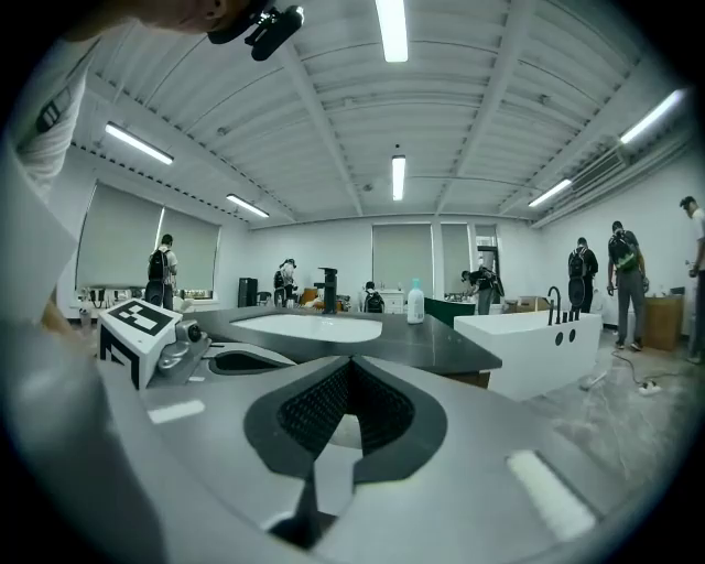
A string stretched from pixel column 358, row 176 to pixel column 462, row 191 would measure 7 ft.
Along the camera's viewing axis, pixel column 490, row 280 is 9 ft out.
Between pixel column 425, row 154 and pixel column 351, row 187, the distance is 5 ft.
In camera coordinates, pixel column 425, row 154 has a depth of 7 ft.
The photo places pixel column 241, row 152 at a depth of 7 ft.
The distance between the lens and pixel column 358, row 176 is 9 ft.
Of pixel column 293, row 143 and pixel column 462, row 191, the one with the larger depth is pixel column 462, row 191.
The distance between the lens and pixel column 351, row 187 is 10 ft.
